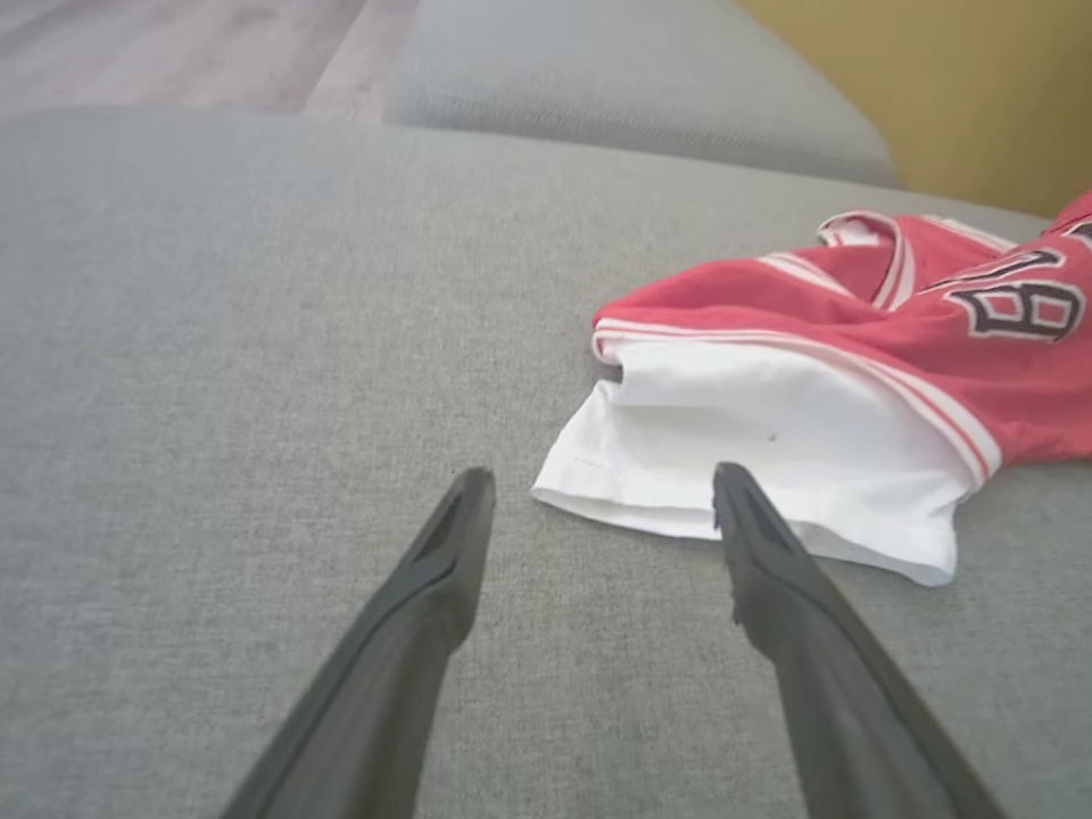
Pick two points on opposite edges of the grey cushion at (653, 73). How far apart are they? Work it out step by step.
Actual size ≈ 52.0 cm
Edge pixels: (406, 42), (843, 97)
Size in the image = √((843 - 406)² + (97 - 42)²) = 440 px
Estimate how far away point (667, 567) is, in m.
0.17
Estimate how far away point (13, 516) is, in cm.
14.4
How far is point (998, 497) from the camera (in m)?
0.21
